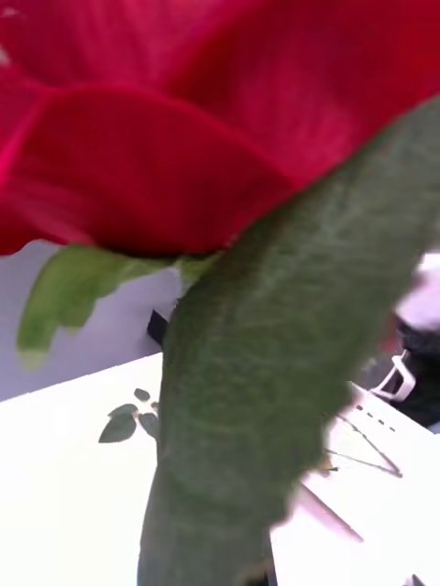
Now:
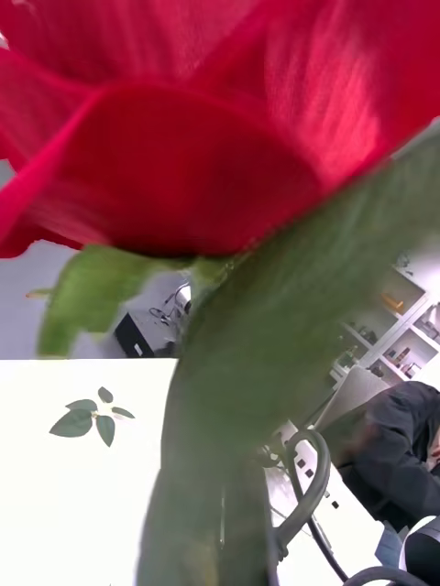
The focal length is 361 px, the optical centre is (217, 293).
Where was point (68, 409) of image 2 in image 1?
[110, 417]
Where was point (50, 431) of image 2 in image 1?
[100, 440]
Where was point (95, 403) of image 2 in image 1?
[134, 404]
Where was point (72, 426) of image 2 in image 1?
[118, 431]
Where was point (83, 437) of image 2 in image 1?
[130, 438]
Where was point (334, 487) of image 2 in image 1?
[384, 416]
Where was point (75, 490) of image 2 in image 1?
[135, 486]
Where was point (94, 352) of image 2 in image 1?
[134, 355]
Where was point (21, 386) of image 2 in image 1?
[61, 410]
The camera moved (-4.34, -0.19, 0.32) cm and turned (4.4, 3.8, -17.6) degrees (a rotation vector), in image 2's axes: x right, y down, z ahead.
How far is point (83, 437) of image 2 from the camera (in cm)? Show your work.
Same point in image 1: (130, 438)
Lens distortion: small
Without the rotation = (130, 438) rotated by (-4.4, -3.8, 17.6) degrees = (55, 435)
Parallax in x = 55 - 83 = -28 px
Pixels from centre = 55 - 217 = -162 px
Depth = (focal length * move right - pixels from centre * move ahead) / parallax = (361 * (-4.34) - (-162) * 0.32) / (-28) = (-1566.74 - (-51.84)) / (-28) = -1514.9 / (-28) = 54.1 cm
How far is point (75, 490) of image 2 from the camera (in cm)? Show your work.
Same point in image 1: (135, 486)
Lens distortion: small
Without the rotation = (135, 486) rotated by (-4.4, -3.8, 17.6) degrees = (43, 487)
Parallax in x = 43 - 75 = -32 px
Pixels from centre = 43 - 217 = -174 px
Depth = (focal length * move right - pixels from centre * move ahead) / parallax = (361 * (-4.34) - (-174) * 0.32) / (-32) = (-1566.74 - (-55.68)) / (-32) = -1511.06 / (-32) = 47.2 cm
